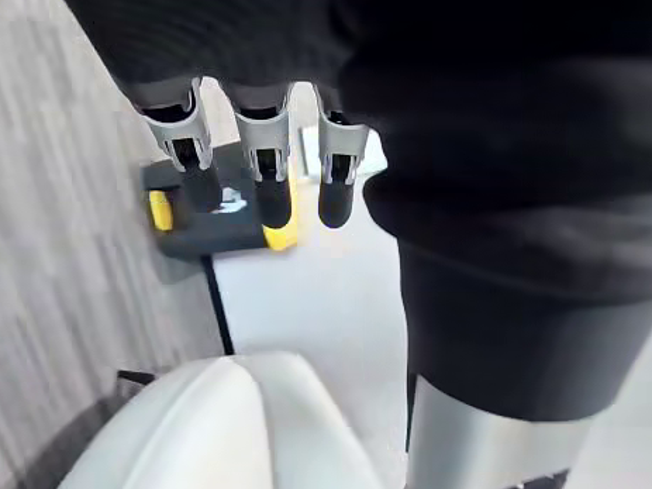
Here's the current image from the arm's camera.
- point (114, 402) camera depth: 107.4cm
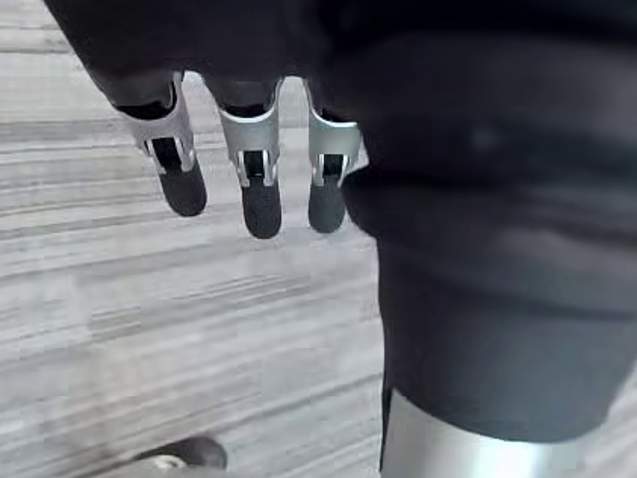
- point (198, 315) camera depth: 57.9cm
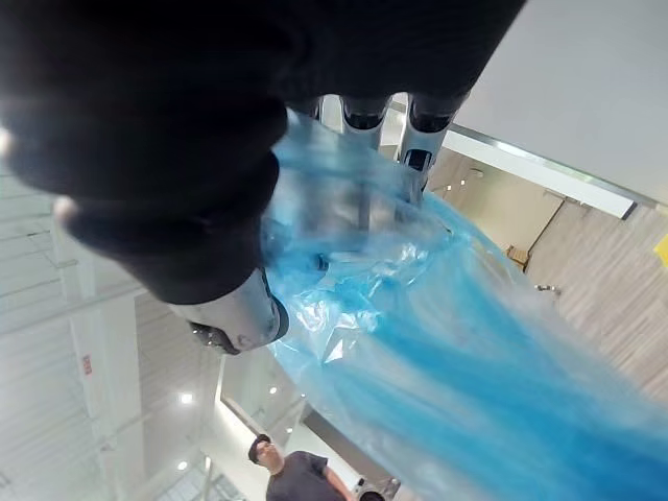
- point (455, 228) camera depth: 13.3cm
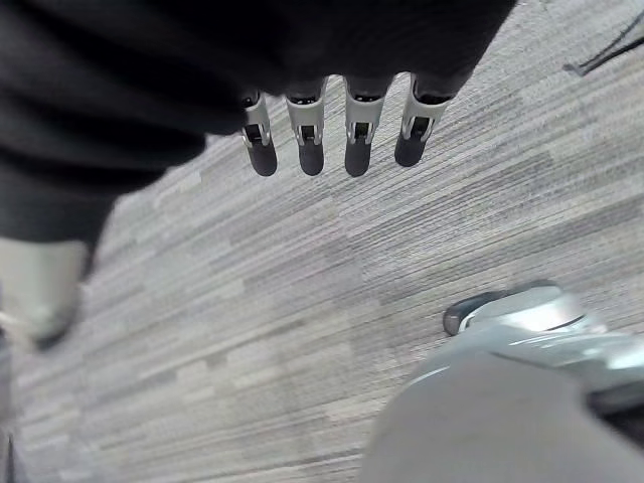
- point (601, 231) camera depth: 47.5cm
